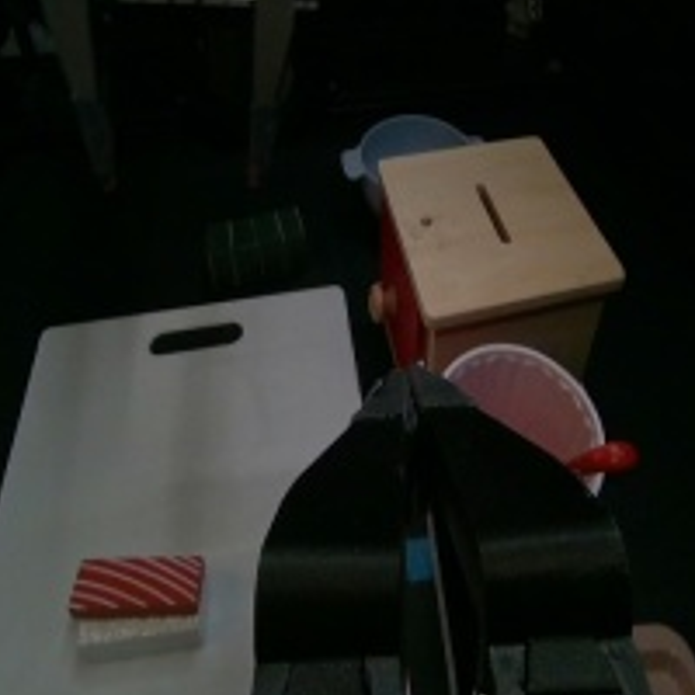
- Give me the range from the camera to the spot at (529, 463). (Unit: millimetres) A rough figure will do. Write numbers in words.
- Ninety millimetres.
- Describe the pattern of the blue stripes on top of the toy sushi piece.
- The stripes on top of the toy sushi are white on red, not blue.
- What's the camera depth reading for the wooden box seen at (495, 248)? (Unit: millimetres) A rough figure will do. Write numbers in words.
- Three hundred eighty-two millimetres.
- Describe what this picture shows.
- A black gripper is held over a dark surface with a white cutting board holding a toy sushi piece, a wooden box with a slot in its top, and a couple of round containers nearby.
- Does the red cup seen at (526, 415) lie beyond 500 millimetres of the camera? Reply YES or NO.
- NO.
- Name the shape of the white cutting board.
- Rectangular with rounded corners
